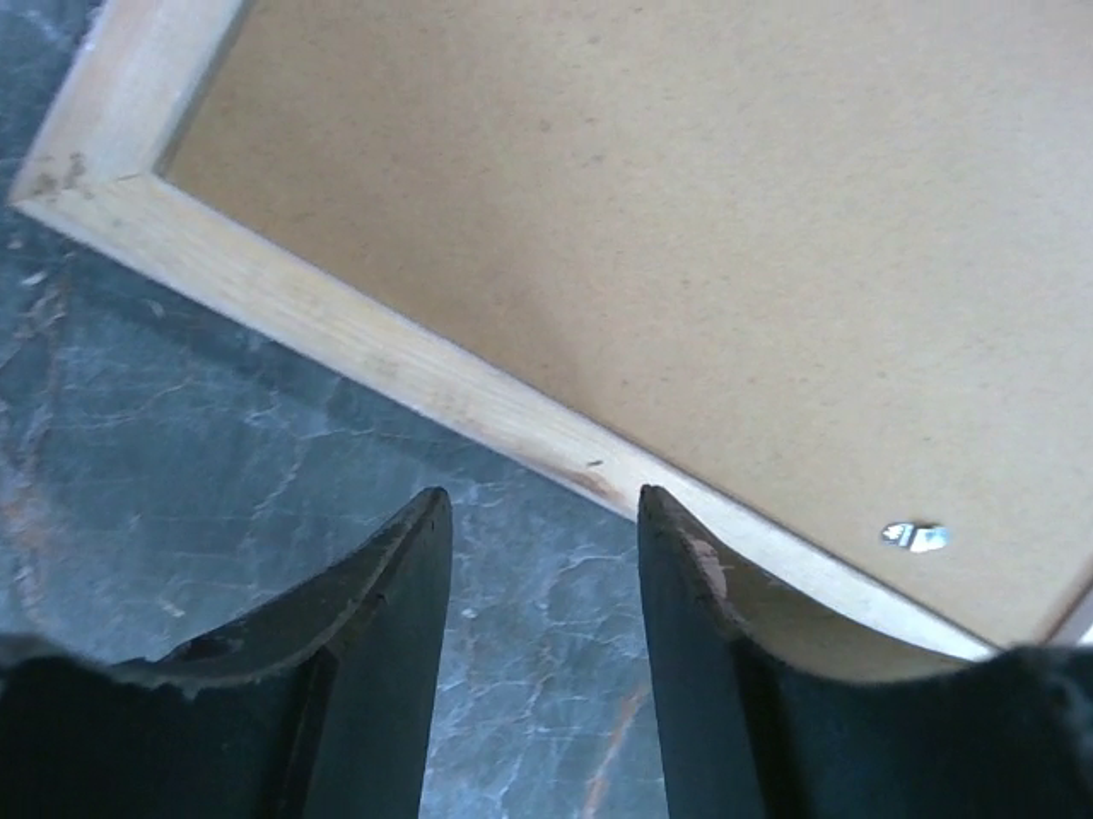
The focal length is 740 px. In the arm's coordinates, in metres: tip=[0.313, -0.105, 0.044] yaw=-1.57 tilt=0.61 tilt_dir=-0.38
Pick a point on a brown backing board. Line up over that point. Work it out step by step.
Brown backing board: at (849, 239)
Spot straight below the gripper: (513, 455)
Error right in the image ≈ 0.087 m
Error up in the image ≈ 0.047 m
Image right, in the arm's axes = (cos(yaw), sin(yaw)) = (cos(-1.57), sin(-1.57)) = (0.001, -1.000)
Image up, in the arm's axes = (-sin(yaw), cos(yaw)) = (1.000, 0.001)
Move = error right × image right + error up × image up = 0.087 × (0.001, -1.000) + 0.047 × (1.000, 0.001) = (0.047, -0.087) m
New position = tip + move = (0.313, -0.105) + (0.047, -0.087) = (0.360, -0.192) m
Distance to move = √(0.047² + (-0.087)²) = 0.099 m
Lined up already (within 0.02 m)? 0.099 ≥ 0.02, so no
